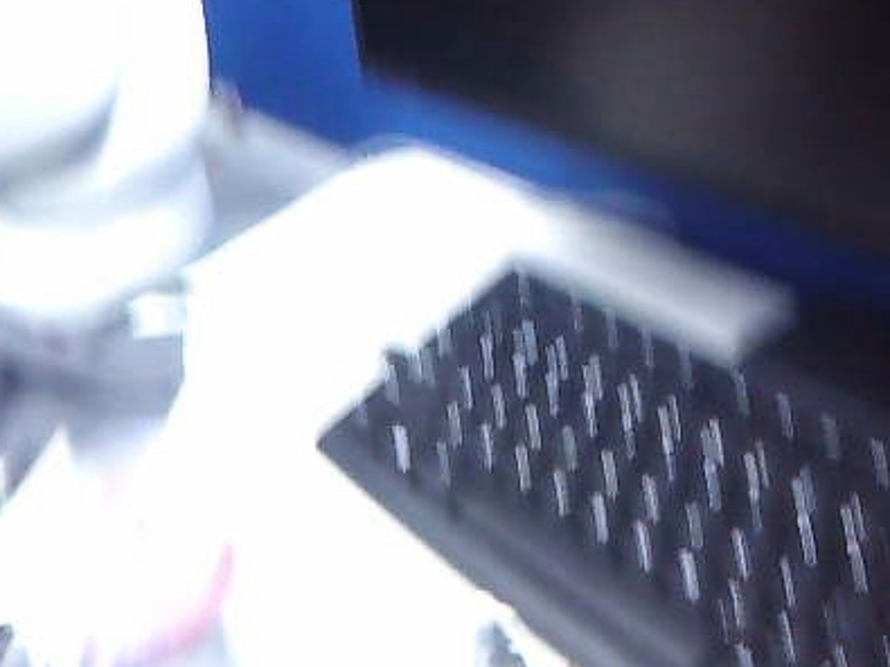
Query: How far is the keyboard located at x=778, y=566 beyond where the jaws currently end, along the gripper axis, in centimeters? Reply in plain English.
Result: To be level with the keyboard, the gripper must still advance 19.1 centimetres.
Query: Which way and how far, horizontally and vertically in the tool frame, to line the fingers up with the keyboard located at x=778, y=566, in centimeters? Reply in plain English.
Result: The in-plane displacement from the gripper axis to the keyboard located at x=778, y=566 amounts to 15.9 centimetres to the right and 20.9 centimetres down.
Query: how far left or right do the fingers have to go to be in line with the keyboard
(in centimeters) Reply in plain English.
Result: The side-to-side move that centers the gripper on the keyboard is 15.9 centimetres to the right.
